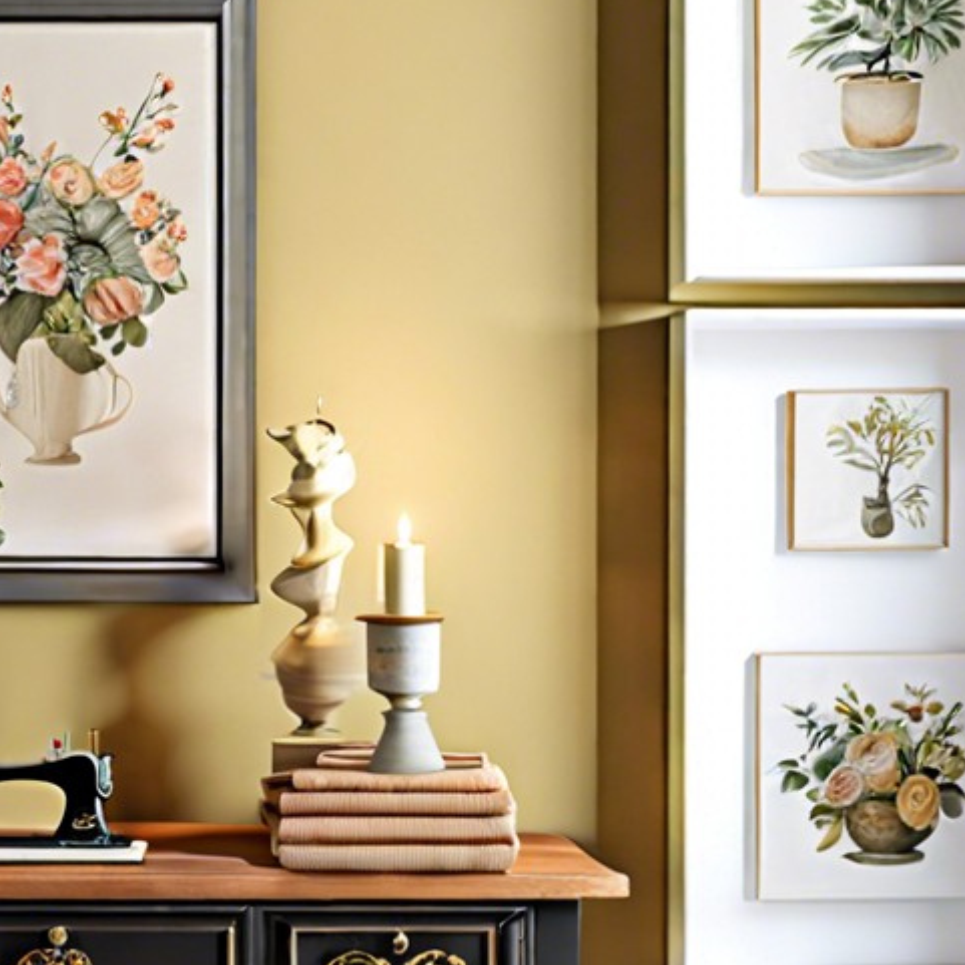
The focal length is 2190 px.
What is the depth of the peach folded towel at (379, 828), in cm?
243.6
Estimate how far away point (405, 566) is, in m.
2.55
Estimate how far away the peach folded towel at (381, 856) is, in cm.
243.4
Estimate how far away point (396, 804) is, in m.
2.44
